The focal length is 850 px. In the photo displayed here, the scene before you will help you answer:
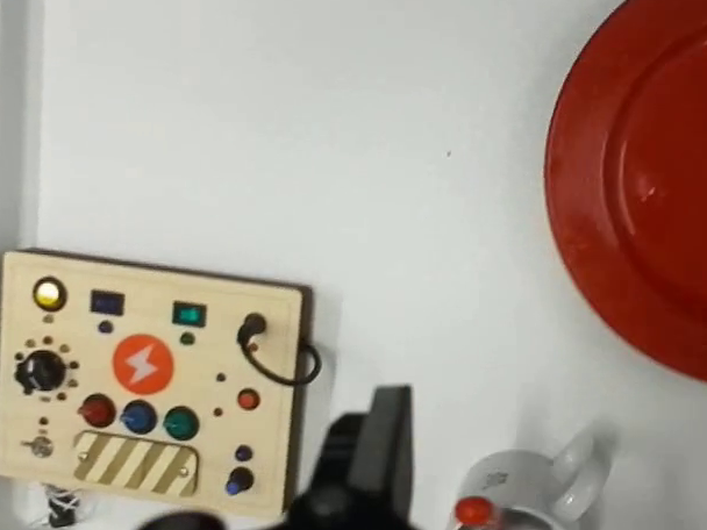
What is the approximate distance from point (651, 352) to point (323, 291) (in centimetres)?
20.9

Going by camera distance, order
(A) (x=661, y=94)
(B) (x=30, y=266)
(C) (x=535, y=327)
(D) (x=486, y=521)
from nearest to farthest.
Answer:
1. (D) (x=486, y=521)
2. (A) (x=661, y=94)
3. (C) (x=535, y=327)
4. (B) (x=30, y=266)

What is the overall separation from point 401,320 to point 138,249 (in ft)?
0.583

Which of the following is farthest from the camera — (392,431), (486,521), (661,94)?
(661,94)

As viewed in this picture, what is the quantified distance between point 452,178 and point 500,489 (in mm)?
192

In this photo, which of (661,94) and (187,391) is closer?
(661,94)

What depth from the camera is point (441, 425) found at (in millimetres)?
544

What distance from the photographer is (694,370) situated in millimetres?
483

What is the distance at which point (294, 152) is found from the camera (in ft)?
1.814

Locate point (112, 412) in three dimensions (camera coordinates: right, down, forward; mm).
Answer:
(-150, 94, 562)

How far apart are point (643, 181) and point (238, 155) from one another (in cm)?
25.3

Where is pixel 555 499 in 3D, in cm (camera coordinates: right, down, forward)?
(11.0, 12.8, 45.0)

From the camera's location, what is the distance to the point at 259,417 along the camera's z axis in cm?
54.2

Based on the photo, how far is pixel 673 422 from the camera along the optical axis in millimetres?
508

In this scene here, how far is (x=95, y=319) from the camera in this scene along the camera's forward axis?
0.561 meters

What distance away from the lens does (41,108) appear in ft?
1.942

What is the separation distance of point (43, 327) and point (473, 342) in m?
0.271

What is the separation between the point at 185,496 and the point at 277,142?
0.232 meters

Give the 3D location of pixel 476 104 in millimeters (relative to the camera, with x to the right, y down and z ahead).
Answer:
(75, -98, 524)

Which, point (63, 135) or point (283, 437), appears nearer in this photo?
point (283, 437)

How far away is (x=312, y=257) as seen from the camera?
1.822ft

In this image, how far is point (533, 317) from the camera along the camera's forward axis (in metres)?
0.524

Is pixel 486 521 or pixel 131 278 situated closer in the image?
pixel 486 521
